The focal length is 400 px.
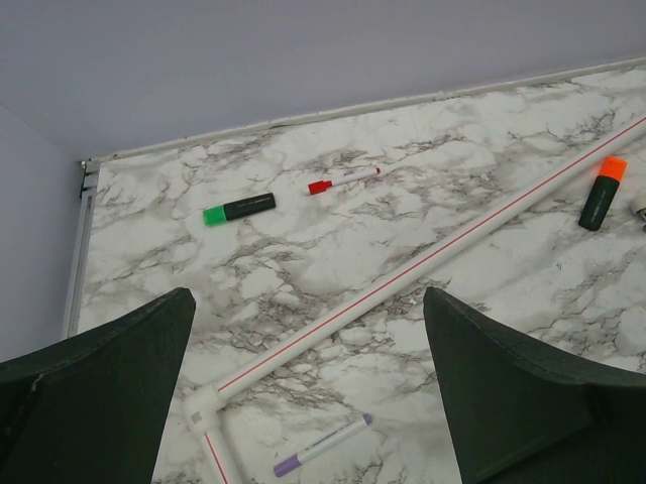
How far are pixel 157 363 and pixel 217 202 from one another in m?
0.494

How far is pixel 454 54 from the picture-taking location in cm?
55.6

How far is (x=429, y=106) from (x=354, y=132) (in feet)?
0.397

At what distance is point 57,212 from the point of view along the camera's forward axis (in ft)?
2.019

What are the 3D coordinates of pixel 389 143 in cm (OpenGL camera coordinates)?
(9.3, 15.3, -58.5)

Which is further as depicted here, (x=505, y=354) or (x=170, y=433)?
(x=170, y=433)

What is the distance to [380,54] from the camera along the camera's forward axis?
54.3 centimetres

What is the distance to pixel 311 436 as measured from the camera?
0.450 m

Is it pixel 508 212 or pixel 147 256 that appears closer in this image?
pixel 508 212

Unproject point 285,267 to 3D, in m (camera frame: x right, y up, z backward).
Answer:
(-0.055, -0.028, -0.533)

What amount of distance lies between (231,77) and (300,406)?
1.470 feet

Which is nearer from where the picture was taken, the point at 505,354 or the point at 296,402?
the point at 505,354

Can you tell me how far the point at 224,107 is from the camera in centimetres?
60.1

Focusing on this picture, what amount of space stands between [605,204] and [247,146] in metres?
0.501

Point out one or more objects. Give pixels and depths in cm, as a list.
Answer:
- green highlighter (238, 210): 56.3 cm
- purple marker (321, 445): 44.3 cm
- red marker (343, 180): 56.9 cm

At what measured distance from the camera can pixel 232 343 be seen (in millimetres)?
504

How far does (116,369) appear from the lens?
0.095 meters

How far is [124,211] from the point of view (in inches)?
23.87
